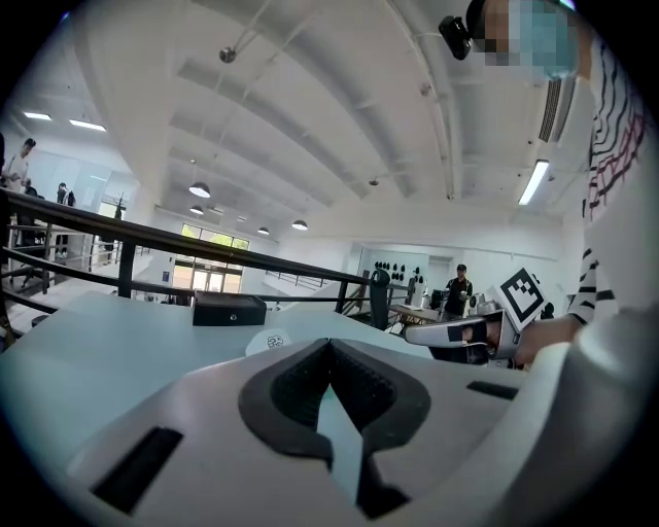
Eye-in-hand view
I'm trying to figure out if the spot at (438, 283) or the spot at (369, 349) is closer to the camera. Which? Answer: The spot at (369, 349) is nearer.
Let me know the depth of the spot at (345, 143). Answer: 2.89m.
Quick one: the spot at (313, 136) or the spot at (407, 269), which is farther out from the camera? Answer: The spot at (407, 269), it's more distant.
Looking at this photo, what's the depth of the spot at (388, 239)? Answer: Estimated at 4.44m.
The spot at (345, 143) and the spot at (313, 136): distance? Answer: About 0.71m, straight-line.
